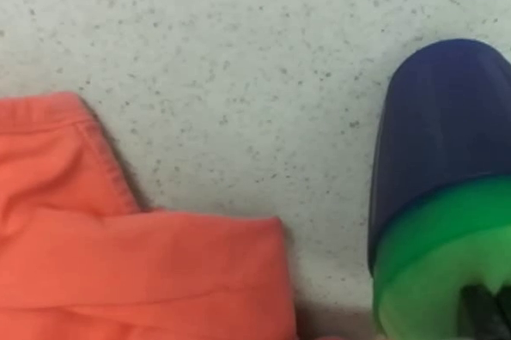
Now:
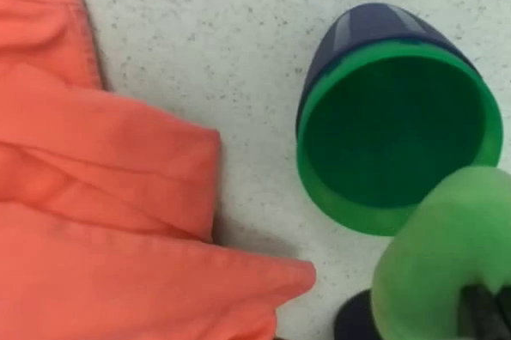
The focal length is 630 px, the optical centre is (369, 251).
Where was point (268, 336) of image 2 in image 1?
out of view
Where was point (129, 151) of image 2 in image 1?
[185, 274]
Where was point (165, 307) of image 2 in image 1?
out of view
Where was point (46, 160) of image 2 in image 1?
[95, 314]
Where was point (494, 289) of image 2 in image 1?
on the gripper
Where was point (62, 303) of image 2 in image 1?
out of view
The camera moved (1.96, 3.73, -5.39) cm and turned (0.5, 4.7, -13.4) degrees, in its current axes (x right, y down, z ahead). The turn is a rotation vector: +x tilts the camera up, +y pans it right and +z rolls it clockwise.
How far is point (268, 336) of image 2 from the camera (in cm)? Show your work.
Match in image 1: out of view, so can't triangulate
Depth ≈ 39.2 cm
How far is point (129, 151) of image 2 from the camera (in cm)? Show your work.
Match in image 1: (185, 274)
Lens distortion: small
Without the rotation = (185, 274) rotated by (-0.5, -4.7, 13.4) degrees = (127, 230)
Shift in y = 230 − 151 = 79 px
Pixels from centre = 230 − 251 = -21 px
Depth = (focal length × move down − pixels from centre × move ahead) ÷ shift = (630 × 3.73 − (-21) × (-5.39)) ÷ 79 = (2349.9 − 113.19) ÷ 79 = 2236.71 ÷ 79 = 28.3 cm
